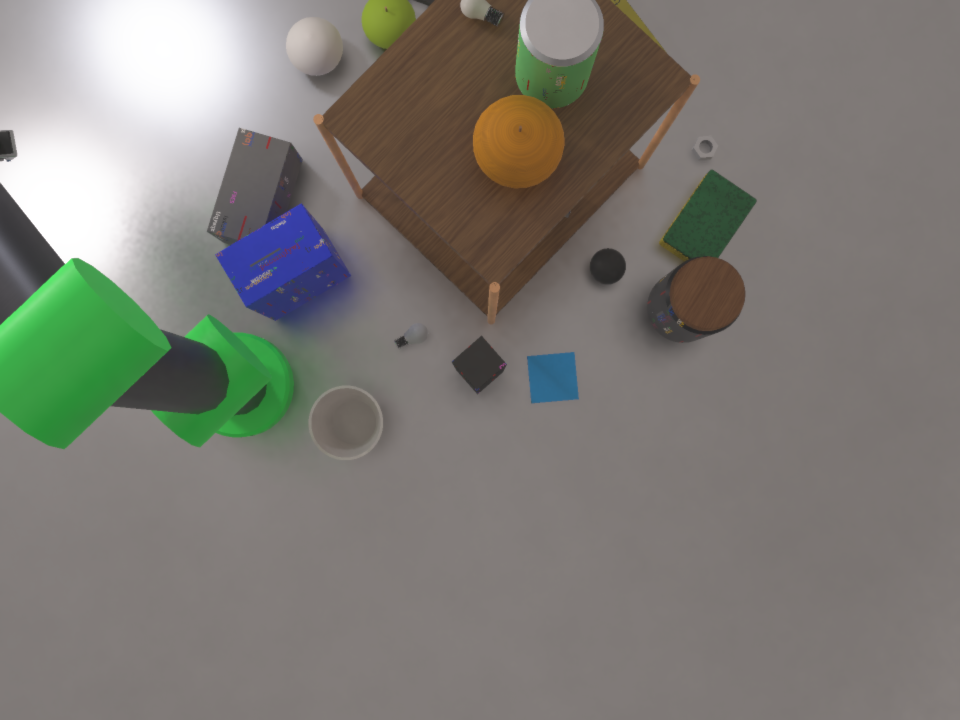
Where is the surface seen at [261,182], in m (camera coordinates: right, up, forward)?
(-0.247, 0.201, 1.188)

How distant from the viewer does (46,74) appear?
4.186ft

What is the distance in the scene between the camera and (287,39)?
122.8cm

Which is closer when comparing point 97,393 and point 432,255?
point 97,393

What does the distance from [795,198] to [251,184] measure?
644mm

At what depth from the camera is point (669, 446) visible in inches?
49.24

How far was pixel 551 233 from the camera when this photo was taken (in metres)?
1.25

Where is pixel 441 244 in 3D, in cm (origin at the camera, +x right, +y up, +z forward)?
(-4.6, 13.7, 124.6)

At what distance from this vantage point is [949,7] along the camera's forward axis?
50.34 inches

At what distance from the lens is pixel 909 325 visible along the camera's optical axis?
1258 mm

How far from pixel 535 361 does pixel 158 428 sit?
1.499 feet

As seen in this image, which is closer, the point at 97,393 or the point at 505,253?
the point at 97,393

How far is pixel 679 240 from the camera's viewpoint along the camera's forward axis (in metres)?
1.23

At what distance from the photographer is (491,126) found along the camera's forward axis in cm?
87.4

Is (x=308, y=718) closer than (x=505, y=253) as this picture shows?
No

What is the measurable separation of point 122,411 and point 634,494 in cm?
61.9

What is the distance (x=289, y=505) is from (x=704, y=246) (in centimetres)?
57.7
